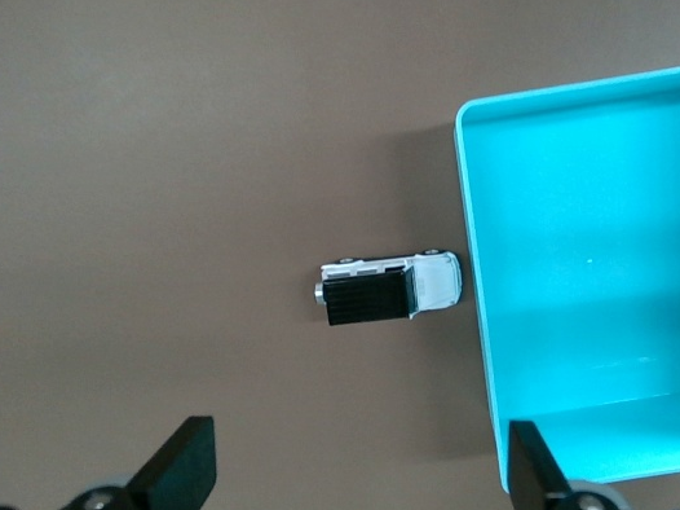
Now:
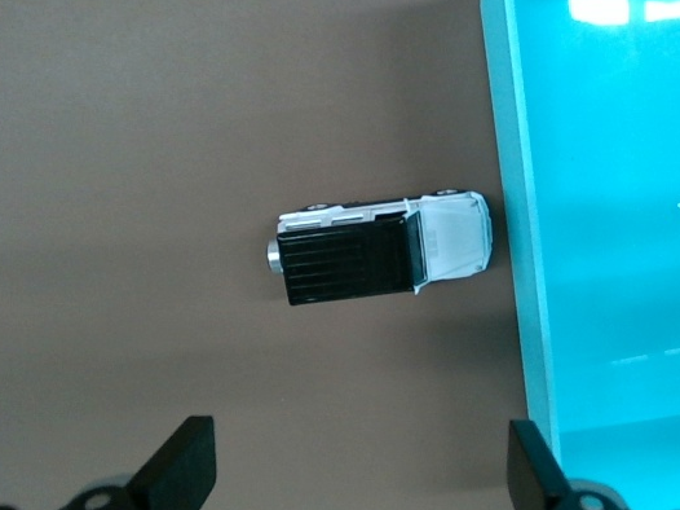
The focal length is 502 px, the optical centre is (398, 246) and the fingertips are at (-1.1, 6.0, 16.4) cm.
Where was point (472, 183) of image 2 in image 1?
[448, 246]
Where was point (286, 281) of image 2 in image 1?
[327, 310]
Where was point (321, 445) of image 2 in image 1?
[341, 424]
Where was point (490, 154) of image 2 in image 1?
[460, 227]
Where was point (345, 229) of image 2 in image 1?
[366, 278]
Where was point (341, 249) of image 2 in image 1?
[364, 290]
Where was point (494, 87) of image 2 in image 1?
[461, 185]
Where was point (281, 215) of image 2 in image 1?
[322, 266]
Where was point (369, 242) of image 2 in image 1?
[381, 286]
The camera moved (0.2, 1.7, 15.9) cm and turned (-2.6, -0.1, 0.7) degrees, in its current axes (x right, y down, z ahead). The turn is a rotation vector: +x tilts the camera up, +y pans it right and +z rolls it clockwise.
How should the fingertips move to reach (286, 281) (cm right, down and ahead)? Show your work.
Same point in image 1: (327, 310)
Lens distortion: small
Without the rotation = (327, 310) rotated by (2.6, 0.1, -0.7) degrees = (329, 288)
Parallax in x = 329 − 286 = 43 px
Pixels from centre = 329 − 398 = -69 px
Depth = (focal length × move right − pixels from centre × move ahead) / parallax = (502 × 0.2 − (-69) × 15.9) / 43 = (100.4 − (-1097.1)) / 43 = 1197.5 / 43 = 27.8 cm
Right of the camera = (x − centre x) × depth / focal length = (286 − 398) × 27.8 / 502 = -6.2 cm
Down from the camera = (y − centre y) × depth / focal length = (281 − 246) × 27.8 / 502 = 1.9 cm
From the fingertips = (right, down, depth) − fingertips = (-6.2, 1.9, 27.8) − (-1.1, 6.0, 16.4) = (-5.1, -4.1, 11.4) cm
Would the fingertips close on that exact spot? no
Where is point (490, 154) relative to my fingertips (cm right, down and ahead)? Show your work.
Same point in image 1: (460, 227)
Lens distortion: small
Without the rotation = (460, 227) rotated by (2.6, 0.1, -0.7) degrees = (461, 203)
Parallax in y = 203 − 154 = 49 px
Pixels from centre = 203 − 246 = -43 px
Depth = (focal length × move down − pixels from centre × move ahead) / parallax = (502 × 1.7 − (-43) × 15.9) / 49 = (853.4 − (-683.7)) / 49 = 1537.1 / 49 = 31.4 cm
Right of the camera = (x − centre x) × depth / focal length = (490 − 398) × 31.4 / 502 = 5.8 cm
Down from the camera = (y − centre y) × depth / focal length = (154 − 246) × 31.4 / 502 = -5.8 cm
From the fingertips = (right, down, depth) − fingertips = (5.8, -5.8, 31.4) − (-1.1, 6.0, 16.4) = (6.9, -11.8, 15.0) cm
Would the fingertips close on that exact spot? no
